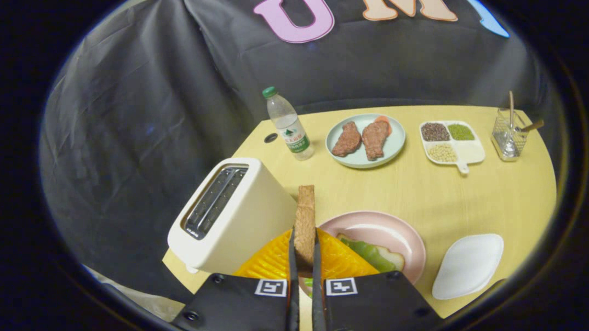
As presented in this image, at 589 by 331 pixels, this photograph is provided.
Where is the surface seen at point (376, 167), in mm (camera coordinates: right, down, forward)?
(182, 6, 373)

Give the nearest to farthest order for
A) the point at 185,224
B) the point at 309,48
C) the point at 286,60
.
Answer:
the point at 185,224 → the point at 309,48 → the point at 286,60

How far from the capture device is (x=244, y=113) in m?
0.844

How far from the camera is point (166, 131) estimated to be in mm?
583

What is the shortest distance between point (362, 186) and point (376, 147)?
0.116m

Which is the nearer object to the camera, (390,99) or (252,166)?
(252,166)

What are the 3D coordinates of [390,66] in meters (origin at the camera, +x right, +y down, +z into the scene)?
(0.320, -0.387, 0.456)

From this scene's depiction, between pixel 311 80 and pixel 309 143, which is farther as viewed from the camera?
pixel 311 80

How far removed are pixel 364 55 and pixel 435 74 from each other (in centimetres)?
26.6

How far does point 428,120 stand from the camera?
0.398m

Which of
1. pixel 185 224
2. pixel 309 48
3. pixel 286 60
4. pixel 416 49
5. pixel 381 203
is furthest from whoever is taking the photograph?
pixel 286 60

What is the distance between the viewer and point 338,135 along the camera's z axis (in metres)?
0.482

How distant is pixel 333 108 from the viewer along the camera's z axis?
0.707 meters

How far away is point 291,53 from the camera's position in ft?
1.834

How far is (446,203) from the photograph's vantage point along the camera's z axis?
238 millimetres

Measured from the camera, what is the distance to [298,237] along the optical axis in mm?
120

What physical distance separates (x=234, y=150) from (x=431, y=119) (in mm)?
825

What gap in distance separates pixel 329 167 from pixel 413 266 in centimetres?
31.2

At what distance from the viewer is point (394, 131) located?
1.345ft

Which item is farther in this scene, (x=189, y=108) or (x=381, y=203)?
(x=189, y=108)

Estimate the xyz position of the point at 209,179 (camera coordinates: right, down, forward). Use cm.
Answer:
(-15.2, 2.9, 29.3)

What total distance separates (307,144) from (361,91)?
363mm
